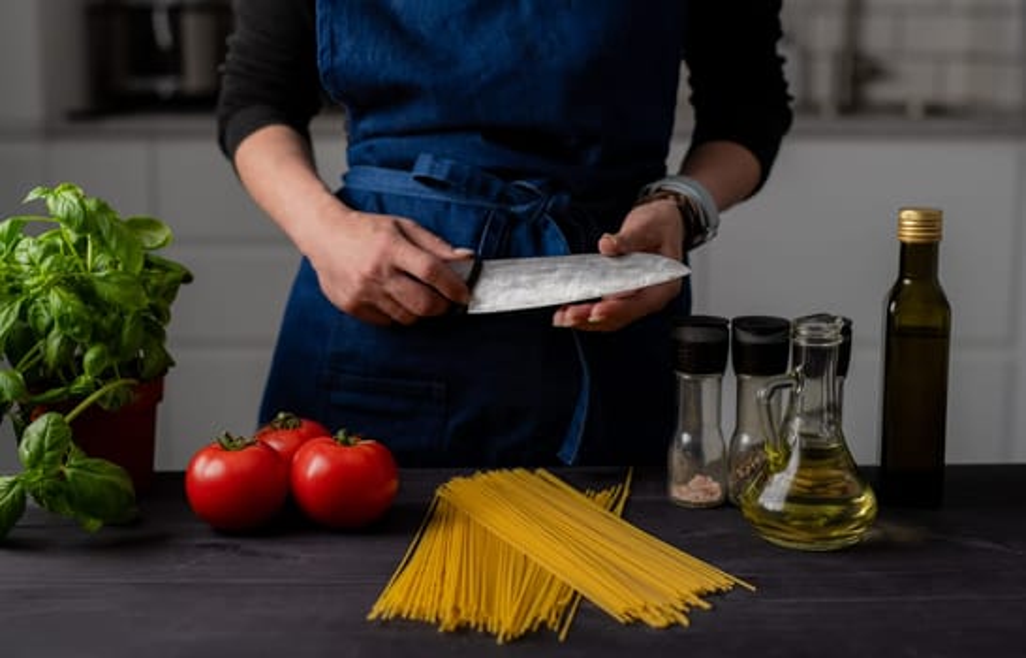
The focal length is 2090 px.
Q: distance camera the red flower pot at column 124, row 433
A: The red flower pot at column 124, row 433 has a depth from the camera of 174.0 cm.
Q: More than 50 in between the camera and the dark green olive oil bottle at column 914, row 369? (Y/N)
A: Y
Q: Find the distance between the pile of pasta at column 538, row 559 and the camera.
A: The pile of pasta at column 538, row 559 lies at roughly 155.1 cm from the camera.
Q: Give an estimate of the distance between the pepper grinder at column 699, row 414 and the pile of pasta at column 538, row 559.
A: The direct distance between the pepper grinder at column 699, row 414 and the pile of pasta at column 538, row 559 works out to 21.4 cm.
